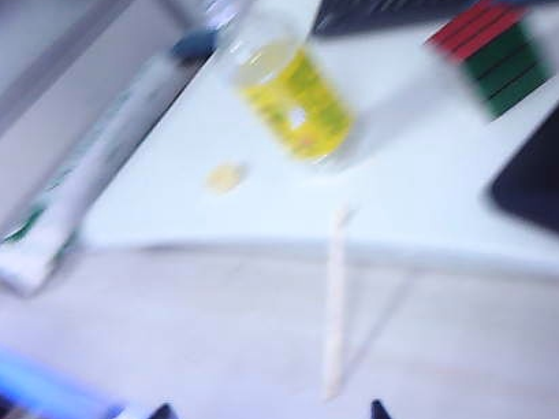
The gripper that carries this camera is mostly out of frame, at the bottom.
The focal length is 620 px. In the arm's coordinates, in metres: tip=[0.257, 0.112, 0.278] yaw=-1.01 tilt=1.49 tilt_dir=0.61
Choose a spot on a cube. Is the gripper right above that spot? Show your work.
Cube: at (494, 58)
Spot straight below the gripper: below the image
Offset right in the image ≈ 0.041 m
Offset up in the image ≈ 0.342 m
Image right, in the arm's axes = (cos(yaw), sin(yaw)) = (cos(-1.01), sin(-1.01)) = (0.532, -0.847)
Image up, in the arm's axes = (-sin(yaw), cos(yaw)) = (0.847, 0.532)
Move = offset right · image right + offset up · image up = 0.041 · (0.532, -0.847) + 0.342 · (0.847, 0.532) = (0.311, 0.147) m
New position = tip + move = (0.257, 0.112) + (0.311, 0.147) = (0.568, 0.259) m
Length of the move = √(0.311² + 0.147²) = 0.344 m
Lined up (within 0.02 m)? 0.344 ≥ 0.02, so no
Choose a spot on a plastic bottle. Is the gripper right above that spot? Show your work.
Plastic bottle: at (289, 99)
Spot straight below the gripper: below the image
Offset right in the image ≈ -0.108 m
Offset up in the image ≈ 0.353 m
Image right, in the arm's axes = (cos(yaw), sin(yaw)) = (cos(-1.01), sin(-1.01)) = (0.532, -0.847)
Image up, in the arm's axes = (-sin(yaw), cos(yaw)) = (0.847, 0.532)
Move = offset right · image right + offset up · image up = -0.108 · (0.532, -0.847) + 0.353 · (0.847, 0.532) = (0.242, 0.279) m
New position = tip + move = (0.257, 0.112) + (0.242, 0.279) = (0.499, 0.391) m
Length of the move = √(0.242² + 0.279²) = 0.369 m
Lined up (within 0.02 m)? 0.369 ≥ 0.02, so no
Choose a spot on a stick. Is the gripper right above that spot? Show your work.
Stick: at (336, 304)
Spot straight below the gripper: below the image
Offset right in the image ≈ -0.149 m
Offset up in the image ≈ 0.279 m
Image right, in the arm's axes = (cos(yaw), sin(yaw)) = (cos(-1.01), sin(-1.01)) = (0.532, -0.847)
Image up, in the arm's axes = (-sin(yaw), cos(yaw)) = (0.847, 0.532)
Move = offset right · image right + offset up · image up = -0.149 · (0.532, -0.847) + 0.279 · (0.847, 0.532) = (0.157, 0.275) m
New position = tip + move = (0.257, 0.112) + (0.157, 0.275) = (0.414, 0.387) m
Length of the move = √(0.157² + 0.275²) = 0.317 m
Lined up (within 0.02 m)? 0.317 ≥ 0.02, so no
